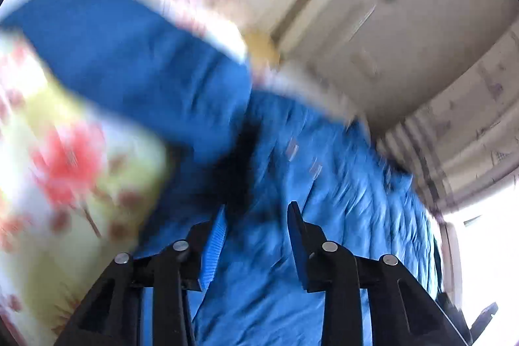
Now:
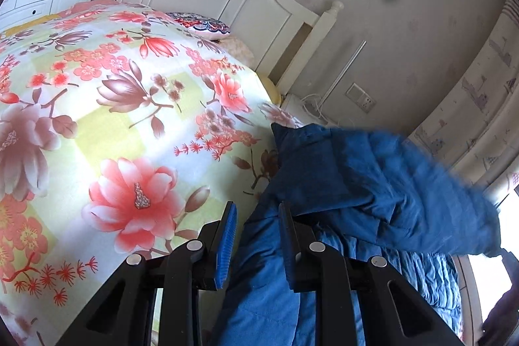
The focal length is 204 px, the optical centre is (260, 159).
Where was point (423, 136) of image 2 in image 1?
[430, 114]
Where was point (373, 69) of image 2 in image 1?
[382, 37]
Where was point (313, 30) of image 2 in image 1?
out of view
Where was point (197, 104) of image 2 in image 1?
hidden
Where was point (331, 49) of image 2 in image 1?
[337, 11]
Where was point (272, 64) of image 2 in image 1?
[274, 21]
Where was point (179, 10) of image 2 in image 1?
out of view
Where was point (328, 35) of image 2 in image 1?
out of view
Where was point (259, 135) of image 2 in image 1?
hidden
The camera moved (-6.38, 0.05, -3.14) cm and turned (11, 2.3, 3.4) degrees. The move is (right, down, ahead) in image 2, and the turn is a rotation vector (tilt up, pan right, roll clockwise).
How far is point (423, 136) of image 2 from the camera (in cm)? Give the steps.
Same point in image 1: (430, 114)
Lens distortion: too large to triangulate
Estimated depth ≈ 70.0 cm
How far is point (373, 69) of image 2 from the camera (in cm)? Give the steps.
Same point in image 1: (382, 37)
Lens distortion: too large to triangulate
Estimated depth ≈ 84.4 cm
